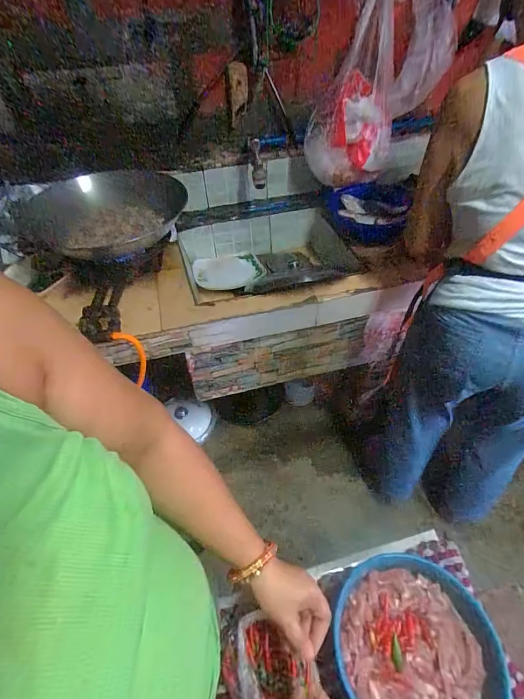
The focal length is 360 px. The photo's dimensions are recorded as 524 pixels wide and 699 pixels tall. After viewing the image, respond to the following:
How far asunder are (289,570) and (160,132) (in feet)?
3.643

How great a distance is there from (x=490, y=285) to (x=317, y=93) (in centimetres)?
64.9

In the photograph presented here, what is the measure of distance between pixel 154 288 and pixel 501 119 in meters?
0.813

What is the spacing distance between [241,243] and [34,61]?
690mm

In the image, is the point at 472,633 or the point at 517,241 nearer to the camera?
the point at 472,633

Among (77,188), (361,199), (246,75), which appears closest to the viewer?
(246,75)

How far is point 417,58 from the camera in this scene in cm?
82.9

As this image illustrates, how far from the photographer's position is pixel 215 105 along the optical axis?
0.970 metres

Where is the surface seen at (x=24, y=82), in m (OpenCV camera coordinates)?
(-0.572, -0.641, 0.861)

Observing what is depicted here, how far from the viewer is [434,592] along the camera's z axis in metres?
0.529

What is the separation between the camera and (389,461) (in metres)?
1.323

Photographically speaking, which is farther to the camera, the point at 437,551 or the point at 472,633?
the point at 437,551

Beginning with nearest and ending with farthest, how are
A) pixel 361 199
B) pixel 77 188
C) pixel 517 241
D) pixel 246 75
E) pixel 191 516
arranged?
pixel 191 516, pixel 517 241, pixel 246 75, pixel 77 188, pixel 361 199

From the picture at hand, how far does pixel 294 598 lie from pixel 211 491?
16.8 centimetres

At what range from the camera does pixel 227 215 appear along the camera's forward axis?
4.024 feet

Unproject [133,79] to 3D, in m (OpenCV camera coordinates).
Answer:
(-0.322, -0.675, 0.895)

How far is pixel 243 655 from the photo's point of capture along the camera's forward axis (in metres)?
0.486

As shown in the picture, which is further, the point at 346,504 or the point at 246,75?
the point at 346,504

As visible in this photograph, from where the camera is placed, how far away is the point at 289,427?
1540 millimetres

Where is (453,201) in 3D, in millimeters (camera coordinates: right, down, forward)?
(340, -263, 634)

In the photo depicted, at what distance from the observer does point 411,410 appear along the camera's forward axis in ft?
3.984

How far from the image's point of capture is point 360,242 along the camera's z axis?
3.768ft

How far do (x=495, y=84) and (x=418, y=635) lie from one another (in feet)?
2.603
